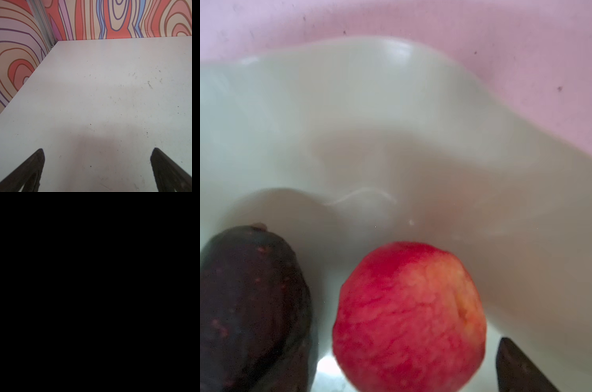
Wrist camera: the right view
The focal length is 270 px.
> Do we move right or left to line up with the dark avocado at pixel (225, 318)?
Left
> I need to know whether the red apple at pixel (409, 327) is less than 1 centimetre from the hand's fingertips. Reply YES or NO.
NO
